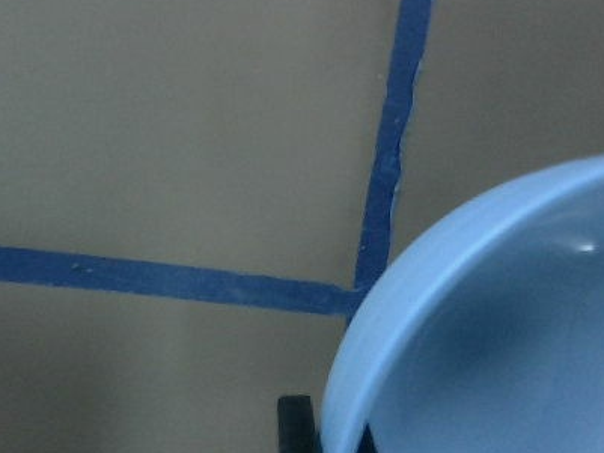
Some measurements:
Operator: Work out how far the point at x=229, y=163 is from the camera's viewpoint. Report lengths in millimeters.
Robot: 207
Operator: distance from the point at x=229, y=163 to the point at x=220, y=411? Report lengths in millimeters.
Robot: 77
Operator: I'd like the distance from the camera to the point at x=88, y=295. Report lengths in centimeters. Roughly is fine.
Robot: 20
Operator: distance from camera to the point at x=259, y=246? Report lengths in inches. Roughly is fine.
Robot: 8
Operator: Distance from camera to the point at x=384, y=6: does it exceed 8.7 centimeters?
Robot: yes
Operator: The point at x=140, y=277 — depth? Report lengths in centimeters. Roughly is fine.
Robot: 21
